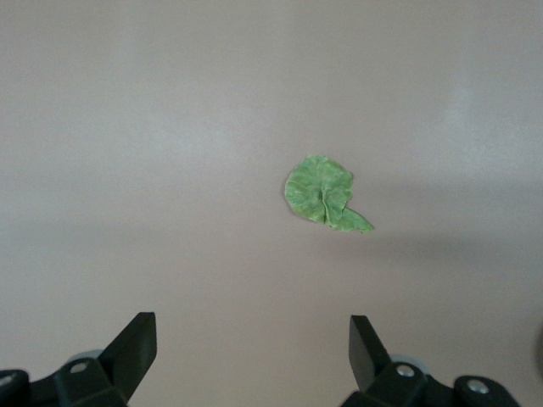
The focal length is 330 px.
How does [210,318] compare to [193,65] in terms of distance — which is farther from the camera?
[210,318]

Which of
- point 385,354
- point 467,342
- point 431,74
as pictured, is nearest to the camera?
point 385,354

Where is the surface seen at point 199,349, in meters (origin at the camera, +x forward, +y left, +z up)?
(0.571, 0.130, -0.249)

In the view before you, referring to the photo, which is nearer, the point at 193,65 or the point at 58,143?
the point at 193,65

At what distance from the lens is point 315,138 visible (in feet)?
1.67

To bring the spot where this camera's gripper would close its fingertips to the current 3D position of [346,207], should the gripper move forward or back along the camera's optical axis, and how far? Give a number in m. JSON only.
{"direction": "forward", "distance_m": 0.353}

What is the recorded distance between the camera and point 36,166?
0.55 metres

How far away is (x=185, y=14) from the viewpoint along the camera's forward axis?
0.50 meters

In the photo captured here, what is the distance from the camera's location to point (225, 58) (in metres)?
0.51

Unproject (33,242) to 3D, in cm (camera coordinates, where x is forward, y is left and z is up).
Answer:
(57.1, 42.2, -6.1)

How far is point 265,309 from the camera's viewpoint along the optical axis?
55.2cm

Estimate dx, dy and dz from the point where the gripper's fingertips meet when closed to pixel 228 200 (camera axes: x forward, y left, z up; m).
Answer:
(0.369, 0.063, 0.073)

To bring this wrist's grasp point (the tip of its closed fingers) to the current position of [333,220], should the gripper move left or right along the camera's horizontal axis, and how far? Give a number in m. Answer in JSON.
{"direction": "right", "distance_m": 0.103}

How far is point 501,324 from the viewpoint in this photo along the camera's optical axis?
0.52 meters

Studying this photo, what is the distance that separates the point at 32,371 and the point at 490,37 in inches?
37.36

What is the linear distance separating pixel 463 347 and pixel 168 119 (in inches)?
23.79

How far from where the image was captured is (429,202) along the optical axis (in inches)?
19.98

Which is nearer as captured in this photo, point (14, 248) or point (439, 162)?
point (439, 162)

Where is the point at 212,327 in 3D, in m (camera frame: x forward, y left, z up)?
(0.564, 0.106, -0.207)

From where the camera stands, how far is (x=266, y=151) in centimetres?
51.8

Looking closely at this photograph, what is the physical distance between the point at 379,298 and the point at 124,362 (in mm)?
481

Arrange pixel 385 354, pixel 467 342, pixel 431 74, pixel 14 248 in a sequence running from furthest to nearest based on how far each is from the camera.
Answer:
pixel 14 248 > pixel 467 342 > pixel 431 74 > pixel 385 354

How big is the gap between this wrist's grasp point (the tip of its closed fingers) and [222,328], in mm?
431

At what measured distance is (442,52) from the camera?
0.48m

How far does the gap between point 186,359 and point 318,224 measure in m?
0.34

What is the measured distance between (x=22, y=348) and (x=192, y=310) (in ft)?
1.10

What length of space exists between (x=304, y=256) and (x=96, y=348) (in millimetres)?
412
